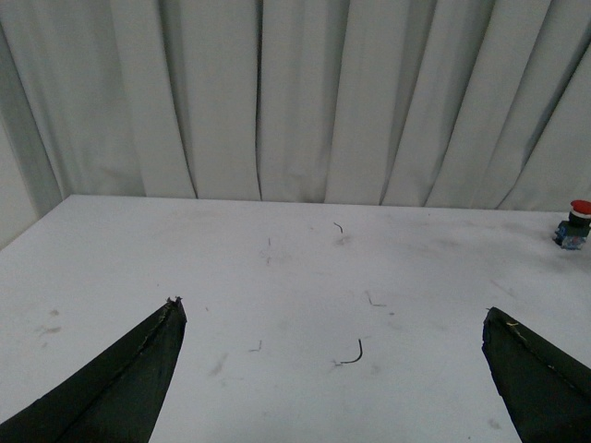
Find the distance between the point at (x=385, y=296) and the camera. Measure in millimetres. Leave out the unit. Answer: 489
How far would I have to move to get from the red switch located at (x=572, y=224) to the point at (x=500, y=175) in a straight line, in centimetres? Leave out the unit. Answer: 13.6
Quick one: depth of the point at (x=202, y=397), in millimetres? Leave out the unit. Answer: 353
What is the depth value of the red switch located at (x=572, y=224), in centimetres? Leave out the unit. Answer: 58.6
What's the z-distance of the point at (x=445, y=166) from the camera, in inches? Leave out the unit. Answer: 25.2
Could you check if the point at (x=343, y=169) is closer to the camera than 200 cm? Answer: Yes
